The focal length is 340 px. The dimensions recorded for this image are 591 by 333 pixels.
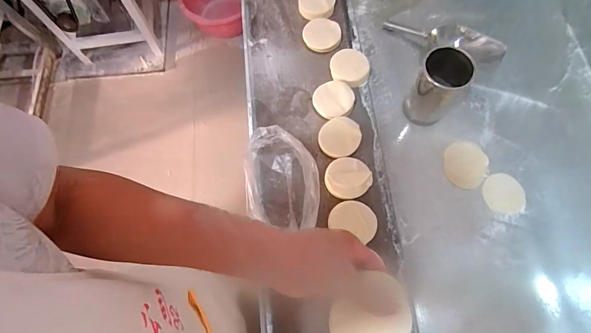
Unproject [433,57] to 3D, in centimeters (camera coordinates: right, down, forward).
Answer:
(26.7, -20.9, 64.6)

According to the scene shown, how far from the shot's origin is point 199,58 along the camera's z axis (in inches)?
74.76

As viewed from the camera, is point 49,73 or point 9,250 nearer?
point 9,250

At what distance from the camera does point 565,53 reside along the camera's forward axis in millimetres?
813

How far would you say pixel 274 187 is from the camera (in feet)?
2.290

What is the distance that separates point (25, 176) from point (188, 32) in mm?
1788

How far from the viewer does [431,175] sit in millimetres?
709

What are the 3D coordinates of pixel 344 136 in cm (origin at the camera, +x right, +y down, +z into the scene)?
(10.2, -6.1, 69.8)

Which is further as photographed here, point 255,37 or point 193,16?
point 193,16

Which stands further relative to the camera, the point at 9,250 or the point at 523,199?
the point at 523,199

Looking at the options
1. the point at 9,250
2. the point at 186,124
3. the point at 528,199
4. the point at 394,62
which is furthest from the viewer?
the point at 186,124

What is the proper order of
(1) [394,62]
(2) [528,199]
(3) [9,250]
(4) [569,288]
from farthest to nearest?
(1) [394,62] > (2) [528,199] > (4) [569,288] > (3) [9,250]

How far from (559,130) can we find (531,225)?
237 mm

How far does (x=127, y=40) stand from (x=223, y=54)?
1.624 feet

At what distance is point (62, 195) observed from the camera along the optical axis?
13.17 inches

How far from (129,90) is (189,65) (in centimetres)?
34.4

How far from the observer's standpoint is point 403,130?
745 mm

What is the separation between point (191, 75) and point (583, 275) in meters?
1.796

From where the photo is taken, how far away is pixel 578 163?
71.4 cm

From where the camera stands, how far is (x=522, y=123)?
2.476ft

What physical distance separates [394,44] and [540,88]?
35.3cm

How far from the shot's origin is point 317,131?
0.735 m

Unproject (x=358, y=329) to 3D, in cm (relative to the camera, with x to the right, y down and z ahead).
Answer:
(6.6, 17.1, 35.1)
